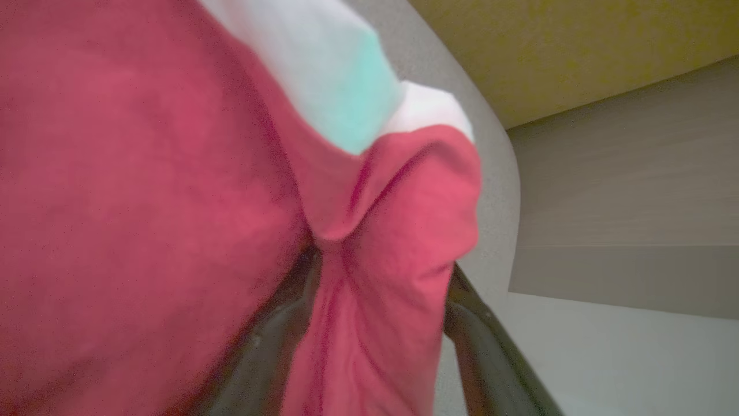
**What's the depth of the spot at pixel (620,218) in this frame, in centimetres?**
The spot at pixel (620,218) sits about 29.0 cm away.

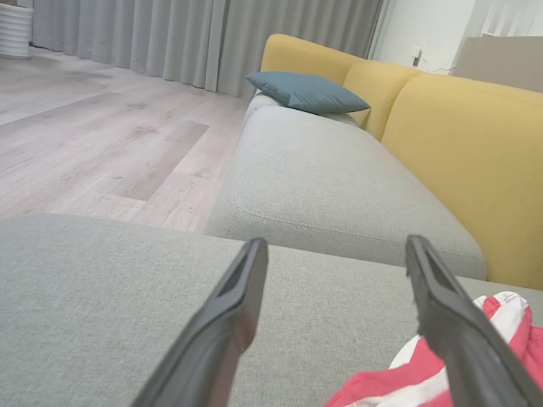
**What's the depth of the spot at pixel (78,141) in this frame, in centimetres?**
The spot at pixel (78,141) sits about 166.6 cm away.

